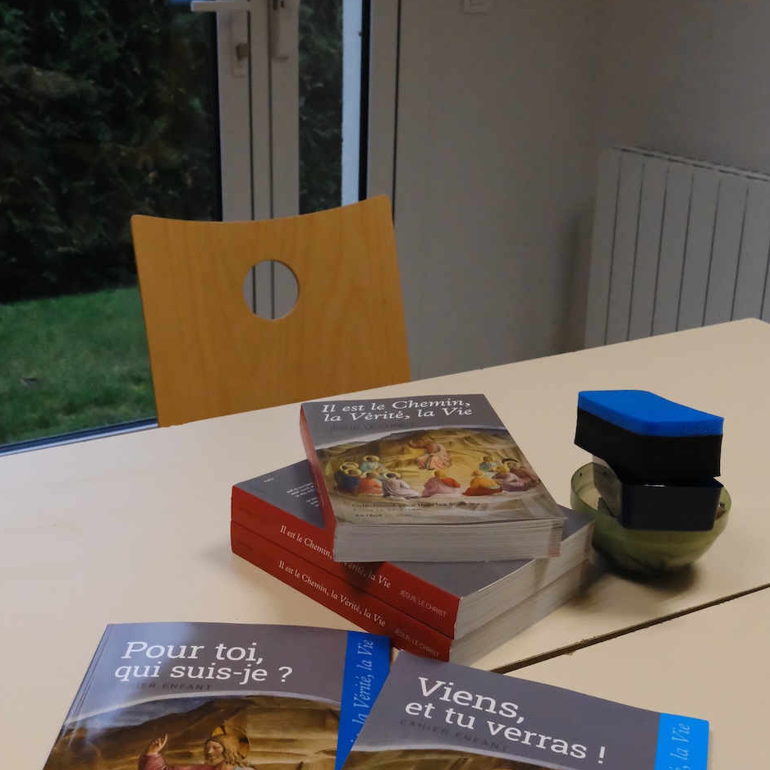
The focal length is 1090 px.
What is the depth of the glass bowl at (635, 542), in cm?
92.7
